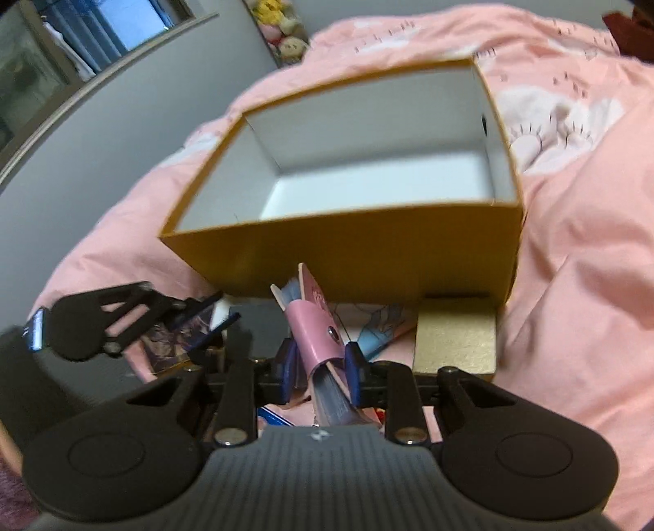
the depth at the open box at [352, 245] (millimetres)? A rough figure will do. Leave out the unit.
202
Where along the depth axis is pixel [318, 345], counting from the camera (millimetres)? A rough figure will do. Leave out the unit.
127
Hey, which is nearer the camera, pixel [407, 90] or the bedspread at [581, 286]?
bedspread at [581, 286]
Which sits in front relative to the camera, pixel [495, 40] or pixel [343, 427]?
pixel [343, 427]
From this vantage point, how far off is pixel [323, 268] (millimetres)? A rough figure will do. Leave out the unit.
237
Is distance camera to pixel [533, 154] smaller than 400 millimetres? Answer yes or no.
yes
